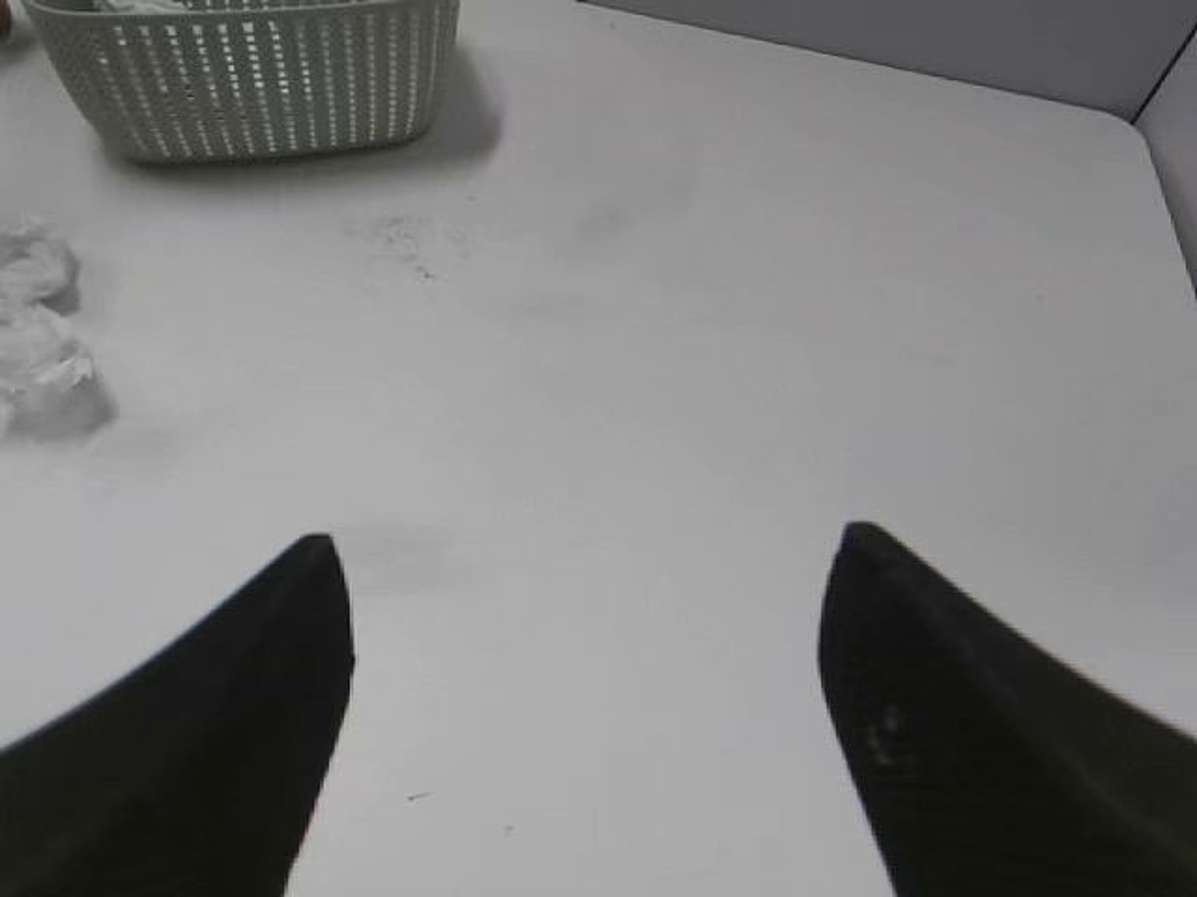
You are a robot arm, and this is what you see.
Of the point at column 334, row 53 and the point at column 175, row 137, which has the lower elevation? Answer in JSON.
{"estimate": "point at column 175, row 137"}
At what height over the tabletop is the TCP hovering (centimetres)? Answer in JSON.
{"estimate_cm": 21.4}
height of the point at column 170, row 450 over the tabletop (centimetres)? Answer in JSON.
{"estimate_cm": 0.0}
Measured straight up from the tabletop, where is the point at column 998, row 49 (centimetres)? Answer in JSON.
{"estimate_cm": 2.9}
